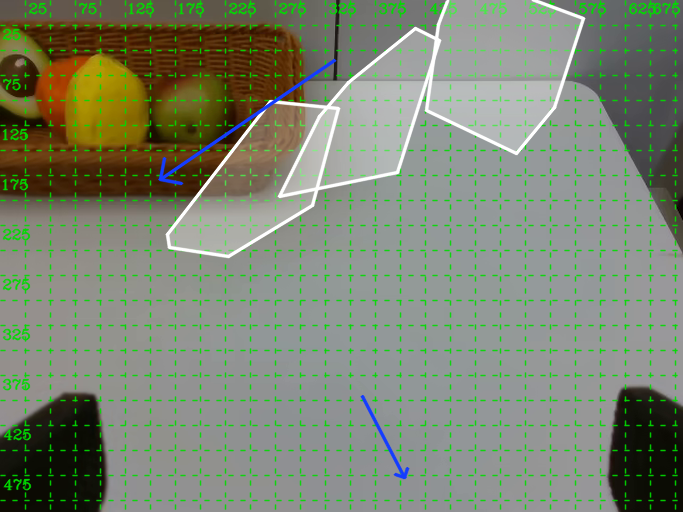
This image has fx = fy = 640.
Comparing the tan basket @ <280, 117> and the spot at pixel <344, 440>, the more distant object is the tan basket @ <280, 117>.
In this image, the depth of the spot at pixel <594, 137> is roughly 63.1 cm.
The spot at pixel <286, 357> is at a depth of 44.2 cm.
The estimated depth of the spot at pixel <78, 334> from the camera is 45.0 cm.
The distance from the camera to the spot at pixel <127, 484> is 37.9 cm.
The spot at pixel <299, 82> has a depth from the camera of 55.9 cm.
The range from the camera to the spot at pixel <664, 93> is 71.3 cm.
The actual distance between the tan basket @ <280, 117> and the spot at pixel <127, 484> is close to 32.9 cm.
